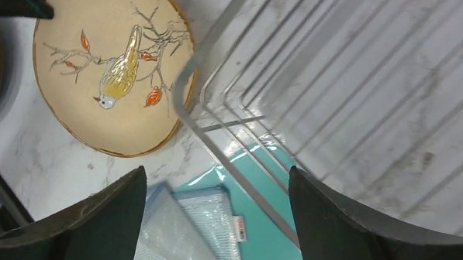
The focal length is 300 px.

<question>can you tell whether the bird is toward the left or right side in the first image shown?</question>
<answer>left</answer>
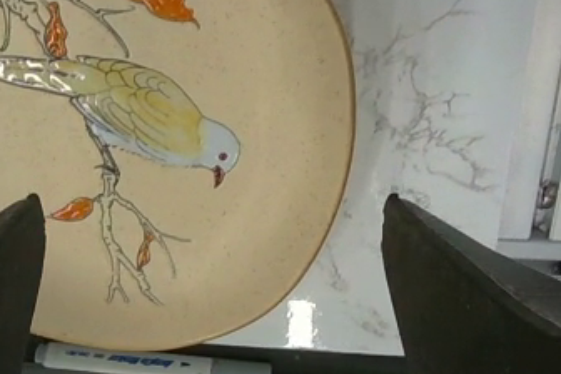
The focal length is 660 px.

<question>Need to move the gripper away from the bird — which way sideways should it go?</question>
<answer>right</answer>
